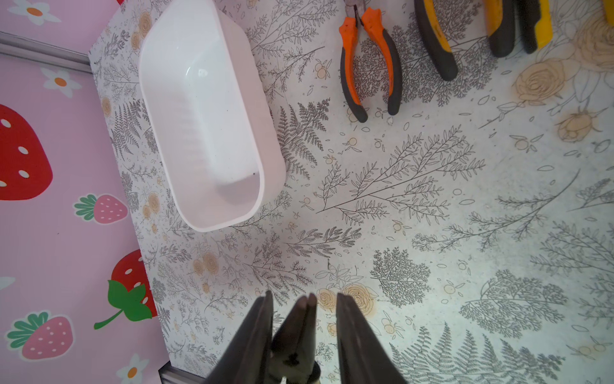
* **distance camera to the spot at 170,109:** 31.0 cm
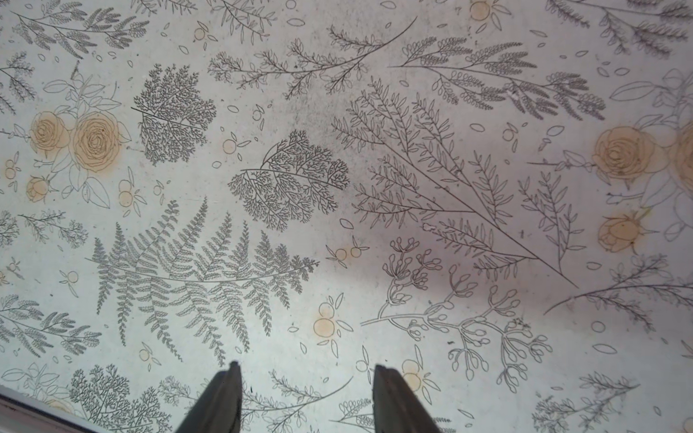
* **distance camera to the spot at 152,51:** 19.7 cm
